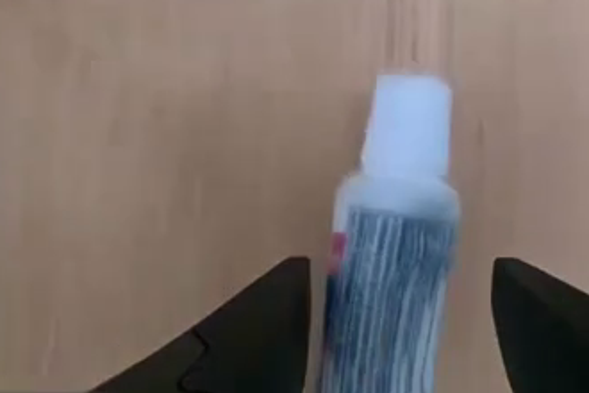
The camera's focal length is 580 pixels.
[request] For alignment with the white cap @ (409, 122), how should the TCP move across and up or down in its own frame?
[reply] right by 0.001 m, then up by 0.027 m
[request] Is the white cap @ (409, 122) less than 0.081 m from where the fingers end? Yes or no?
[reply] yes
